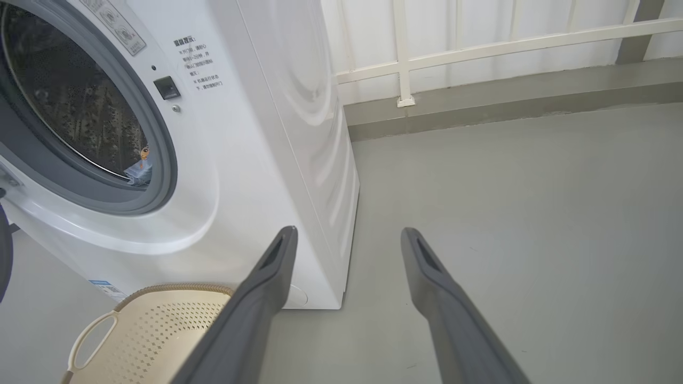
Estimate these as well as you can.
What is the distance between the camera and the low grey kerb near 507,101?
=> 0.88 meters
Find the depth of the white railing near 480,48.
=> 0.89 meters
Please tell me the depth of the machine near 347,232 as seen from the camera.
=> 0.58 meters
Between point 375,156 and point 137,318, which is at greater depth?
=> point 375,156
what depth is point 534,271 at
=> 0.47 meters
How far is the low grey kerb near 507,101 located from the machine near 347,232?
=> 0.75 meters
